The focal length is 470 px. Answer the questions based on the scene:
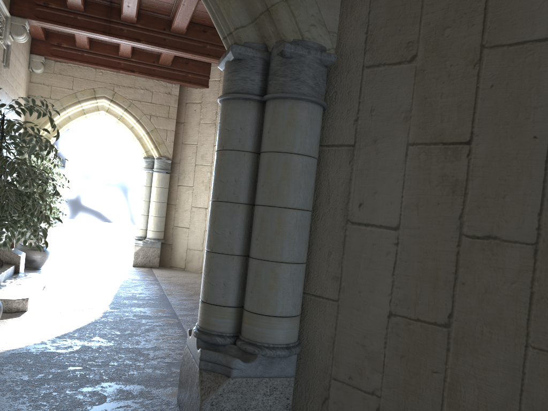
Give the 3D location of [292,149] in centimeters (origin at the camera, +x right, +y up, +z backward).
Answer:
(8, 33, -200)

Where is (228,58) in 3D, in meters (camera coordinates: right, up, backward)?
(-0.20, 0.76, -2.12)

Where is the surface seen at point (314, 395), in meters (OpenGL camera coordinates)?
(0.18, -0.75, -2.12)

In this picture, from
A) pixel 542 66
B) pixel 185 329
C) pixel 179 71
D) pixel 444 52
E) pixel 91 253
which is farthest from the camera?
pixel 91 253

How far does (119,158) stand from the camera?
9.05 metres

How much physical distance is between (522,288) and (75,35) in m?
6.55

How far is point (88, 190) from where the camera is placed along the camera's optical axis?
8912mm

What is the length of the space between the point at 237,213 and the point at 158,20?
15.2ft

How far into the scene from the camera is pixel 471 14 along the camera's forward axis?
68.7 inches

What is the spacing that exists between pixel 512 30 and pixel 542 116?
33 centimetres

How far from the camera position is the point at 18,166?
276 centimetres

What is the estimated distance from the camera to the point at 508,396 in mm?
1587

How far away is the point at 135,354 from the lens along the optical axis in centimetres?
317

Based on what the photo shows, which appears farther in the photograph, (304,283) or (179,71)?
(179,71)

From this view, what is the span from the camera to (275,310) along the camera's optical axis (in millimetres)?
2015

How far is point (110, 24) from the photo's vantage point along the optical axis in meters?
5.65

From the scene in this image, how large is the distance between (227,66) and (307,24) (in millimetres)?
398

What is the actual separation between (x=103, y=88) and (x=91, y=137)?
6.41 ft

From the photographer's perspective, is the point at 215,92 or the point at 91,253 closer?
the point at 215,92

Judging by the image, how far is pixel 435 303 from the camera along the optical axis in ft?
5.82

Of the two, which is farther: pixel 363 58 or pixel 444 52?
pixel 363 58

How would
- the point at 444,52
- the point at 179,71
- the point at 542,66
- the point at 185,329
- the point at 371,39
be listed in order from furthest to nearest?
the point at 179,71 > the point at 185,329 > the point at 371,39 > the point at 444,52 > the point at 542,66

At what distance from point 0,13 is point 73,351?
381 cm
